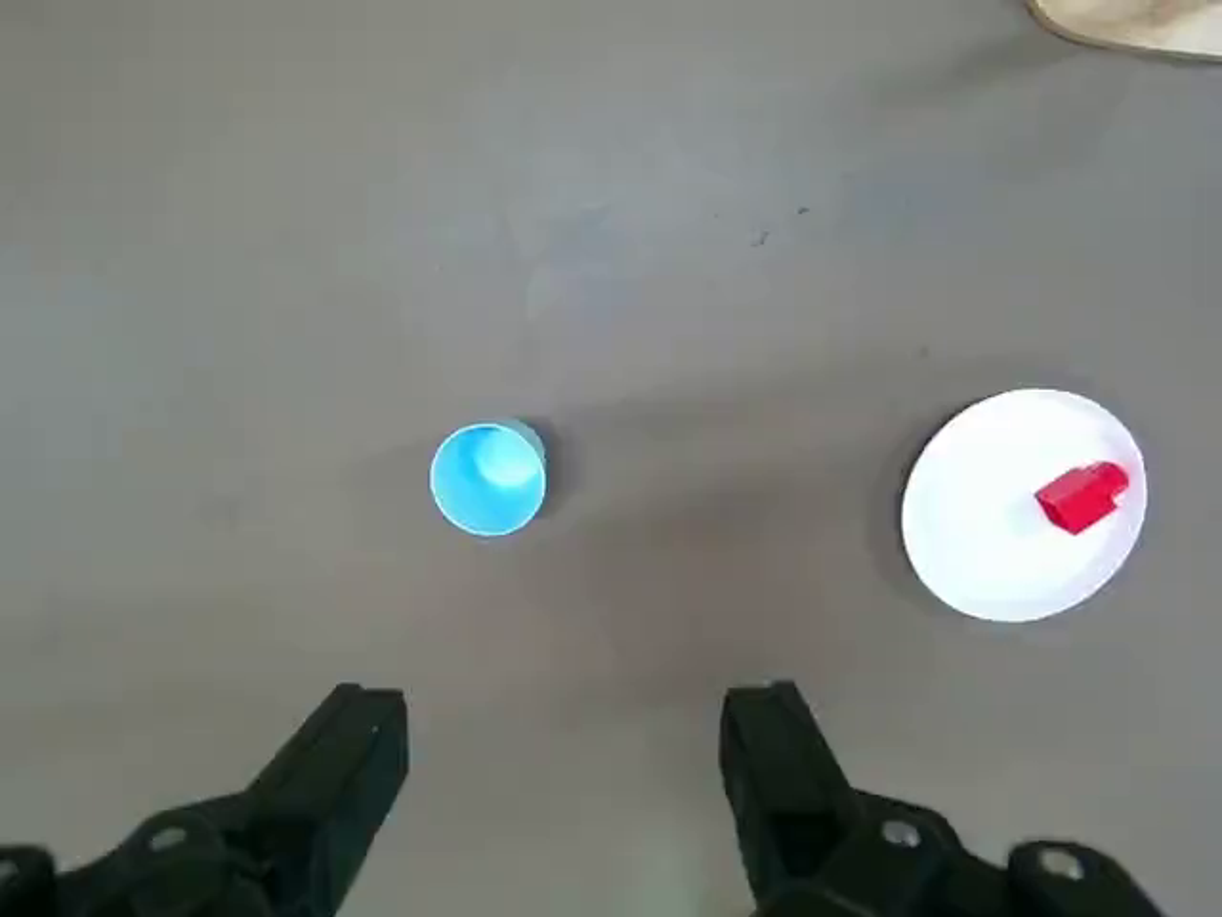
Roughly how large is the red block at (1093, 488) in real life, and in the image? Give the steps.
Physical span ≈ 6.3 cm
Edges: (1048, 519), (1121, 470)
Span in pixels = √((1121 − 1048)² + (519 − 470)²) = 88 px
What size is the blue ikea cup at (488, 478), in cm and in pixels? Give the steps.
Physical span ≈ 8.7 cm
Edges: (430, 478), (545, 478)
Span in pixels = 545 − 430 = 115 px
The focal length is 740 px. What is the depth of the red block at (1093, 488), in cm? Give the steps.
Distance from the camera = focal length × physical span / span in pixels = 740 × 6.3 / 88 = 53.0 cm
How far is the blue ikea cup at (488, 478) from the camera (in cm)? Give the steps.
Distance from the camera = focal length × physical span / span in pixels = 740 × 8.7 / 115 = 56.0 cm
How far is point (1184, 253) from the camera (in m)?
0.526
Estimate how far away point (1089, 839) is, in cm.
64.0
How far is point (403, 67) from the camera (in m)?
0.505
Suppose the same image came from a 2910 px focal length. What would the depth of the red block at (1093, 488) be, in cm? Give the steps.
Distance from the camera = focal length × physical span / span in pixels = 2910 × 6.3 / 88 = 208.3 cm
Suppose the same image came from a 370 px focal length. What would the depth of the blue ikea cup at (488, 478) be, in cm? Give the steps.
Distance from the camera = focal length × physical span / span in pixels = 370 × 8.7 / 115 = 28.0 cm
